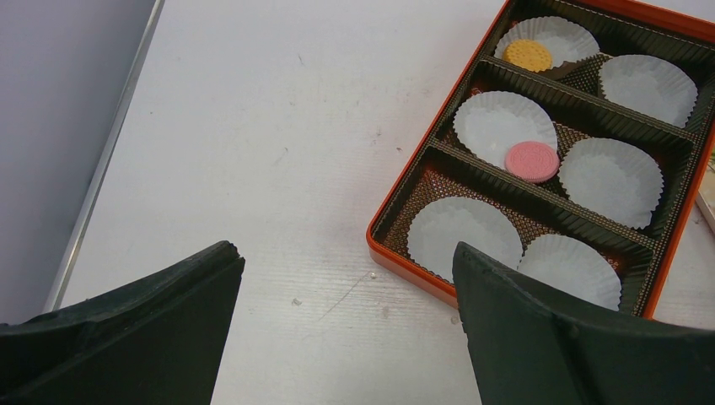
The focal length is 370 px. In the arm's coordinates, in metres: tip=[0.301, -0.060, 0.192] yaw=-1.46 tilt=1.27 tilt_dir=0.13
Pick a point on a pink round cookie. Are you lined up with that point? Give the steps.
Pink round cookie: pixel (532, 158)
Spot straight below the gripper: (365, 304)
Offset right in the image ≈ 0.153 m
Offset up in the image ≈ 0.126 m
Image right, in the arm's axes = (cos(yaw), sin(yaw)) = (cos(-1.46), sin(-1.46)) = (0.111, -0.994)
Image up, in the arm's axes = (-sin(yaw), cos(yaw)) = (0.994, 0.111)
Move = offset right × image right + offset up × image up = 0.153 × (0.111, -0.994) + 0.126 × (0.994, 0.111) = (0.142, -0.138) m
Goal = tip + move = (0.301, -0.060) + (0.142, -0.138) = (0.443, -0.198) m
Distance to move = √(0.142² + (-0.138)²) = 0.198 m
Lined up (within 0.02 m)? 0.198 ≥ 0.02, so no
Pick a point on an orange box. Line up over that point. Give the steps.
Orange box: pixel (634, 27)
Spot straight below the gripper: (365, 304)
Offset right in the image ≈ 0.259 m
Offset up in the image ≈ 0.249 m
Image right, in the arm's axes = (cos(yaw), sin(yaw)) = (cos(-1.46), sin(-1.46)) = (0.111, -0.994)
Image up, in the arm's axes = (-sin(yaw), cos(yaw)) = (0.994, 0.111)
Move = offset right × image right + offset up × image up = 0.259 × (0.111, -0.994) + 0.249 × (0.994, 0.111) = (0.276, -0.230) m
Goal = tip + move = (0.301, -0.060) + (0.276, -0.230) = (0.577, -0.290) m
Distance to move = √(0.276² + (-0.230)²) = 0.359 m
Lined up already (within 0.02 m)? 0.359 ≥ 0.02, so no
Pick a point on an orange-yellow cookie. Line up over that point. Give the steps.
Orange-yellow cookie: pixel (527, 54)
Spot straight below the gripper: (365, 304)
Offset right in the image ≈ 0.167 m
Offset up in the image ≈ 0.243 m
Image right, in the arm's axes = (cos(yaw), sin(yaw)) = (cos(-1.46), sin(-1.46)) = (0.111, -0.994)
Image up, in the arm's axes = (-sin(yaw), cos(yaw)) = (0.994, 0.111)
Move = offset right × image right + offset up × image up = 0.167 × (0.111, -0.994) + 0.243 × (0.994, 0.111) = (0.260, -0.139) m
Goal = tip + move = (0.301, -0.060) + (0.260, -0.139) = (0.561, -0.199) m
Distance to move = √(0.260² + (-0.139)²) = 0.295 m
Lined up already (within 0.02 m)? 0.295 ≥ 0.02, so no
